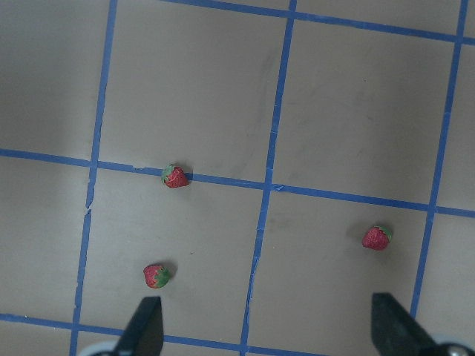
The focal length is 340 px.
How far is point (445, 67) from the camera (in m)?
0.475
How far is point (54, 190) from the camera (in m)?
0.481
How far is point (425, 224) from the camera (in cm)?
49.1
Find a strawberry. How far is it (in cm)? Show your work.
Location: (376, 239)
Opposite edges: (373, 249), (381, 226)
Span in the image = √((381 − 373)² + (249 − 226)²) = 24 px
Real span ≈ 3.2 cm
Distance from the camera = focal length × real span / span in the image = 340 × 3.2 / 24 = 45.3 cm
